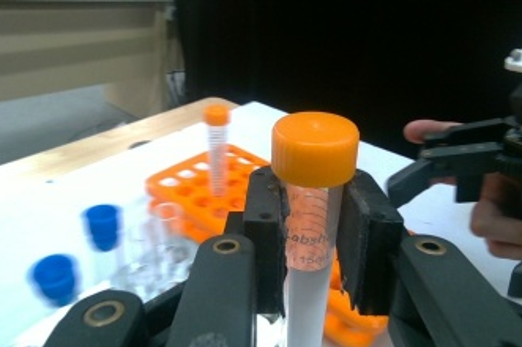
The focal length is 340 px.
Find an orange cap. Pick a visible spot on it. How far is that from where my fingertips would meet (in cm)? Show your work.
Where the fingertips would meet: pixel (302, 195), depth ≈ 11.2 cm
Orange cap: pixel (314, 149), depth ≈ 8.0 cm
Ahead = object depth - fingertip depth = 8.0 - 11.2 = -3.2 cm
Right of the fingertips ≈ 0.0 cm
Down from the fingertips ≈ -1.1 cm
Straight-line distance = √(ahead² + right² + down²) = √((-3.2)² + 0.0² + (-1.1)²) = 3.4 cm
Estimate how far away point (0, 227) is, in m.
0.317
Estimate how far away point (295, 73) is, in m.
1.300
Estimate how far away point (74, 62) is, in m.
1.487
